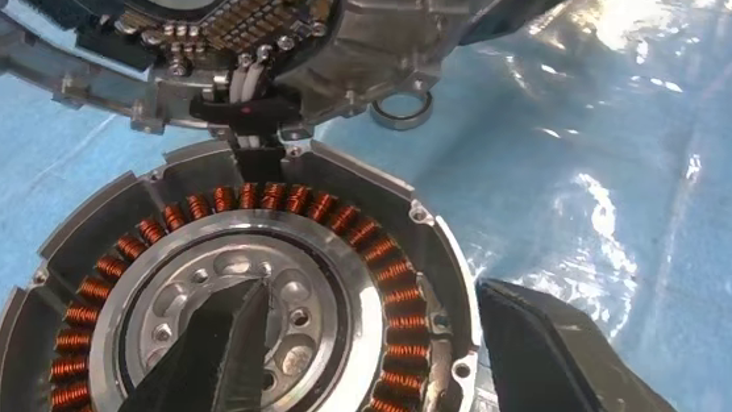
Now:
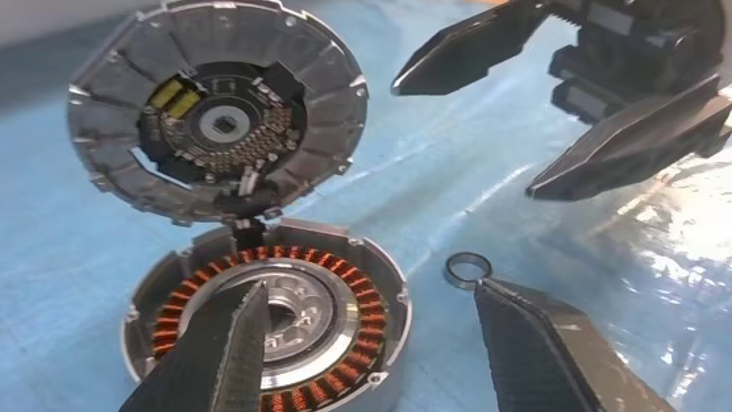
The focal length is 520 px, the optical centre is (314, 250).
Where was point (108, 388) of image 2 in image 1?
out of view
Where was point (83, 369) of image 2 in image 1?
out of view
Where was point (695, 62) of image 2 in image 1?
out of view
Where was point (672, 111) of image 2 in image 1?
out of view
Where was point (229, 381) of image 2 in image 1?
on the gripper
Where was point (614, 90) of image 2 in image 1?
out of view
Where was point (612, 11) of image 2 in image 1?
out of view
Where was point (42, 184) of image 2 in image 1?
out of view
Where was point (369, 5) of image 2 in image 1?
out of view
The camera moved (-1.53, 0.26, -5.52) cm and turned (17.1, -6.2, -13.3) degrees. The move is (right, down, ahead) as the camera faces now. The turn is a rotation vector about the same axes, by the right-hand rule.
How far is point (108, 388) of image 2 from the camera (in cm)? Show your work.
In image 1: out of view, so can't triangulate
Depth by eye ≈ 18.8 cm
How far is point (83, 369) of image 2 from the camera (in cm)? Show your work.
In image 1: out of view, so can't triangulate
Depth by eye ≈ 19.5 cm
